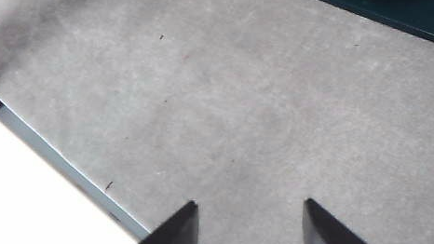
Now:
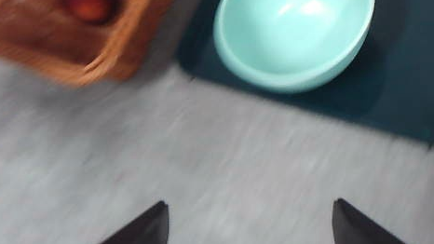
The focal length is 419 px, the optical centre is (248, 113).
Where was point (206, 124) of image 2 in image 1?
[277, 21]
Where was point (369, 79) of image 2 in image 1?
out of view
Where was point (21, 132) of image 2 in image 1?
[101, 8]
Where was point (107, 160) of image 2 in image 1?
[178, 40]
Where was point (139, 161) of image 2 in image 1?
[208, 44]
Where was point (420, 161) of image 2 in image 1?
out of view
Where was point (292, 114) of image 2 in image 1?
[363, 21]
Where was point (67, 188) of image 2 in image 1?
[137, 59]
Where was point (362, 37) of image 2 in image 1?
out of view
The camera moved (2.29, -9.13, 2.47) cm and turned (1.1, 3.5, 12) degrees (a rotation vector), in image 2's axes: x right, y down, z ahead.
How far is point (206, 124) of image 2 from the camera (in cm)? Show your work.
Same point in image 1: (277, 21)
Lens distortion: small
Without the rotation = (277, 21) rotated by (-1.1, -3.5, -12) degrees = (233, 28)
Parallax in y = 28 - 124 = -96 px
Pixels from centre = 28 - 113 = -85 px
Depth = (focal length * move down - pixels from centre * move ahead) / parallax = (419 * (-9.13) - (-85) * 2.47) / (-96) = (-3825.47 - (-209.95)) / (-96) = -3615.52 / (-96) = 37.7 cm
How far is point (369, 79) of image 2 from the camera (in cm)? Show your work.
Same point in image 1: out of view, so can't triangulate
Estimated depth: about 33.6 cm
